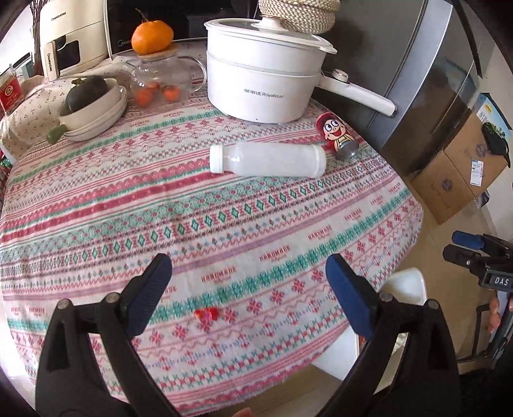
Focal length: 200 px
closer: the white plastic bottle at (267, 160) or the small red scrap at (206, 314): small red scrap
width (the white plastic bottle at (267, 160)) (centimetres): 4.8
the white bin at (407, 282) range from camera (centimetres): 30.7
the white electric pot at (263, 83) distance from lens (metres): 0.267
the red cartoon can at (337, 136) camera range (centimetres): 30.7
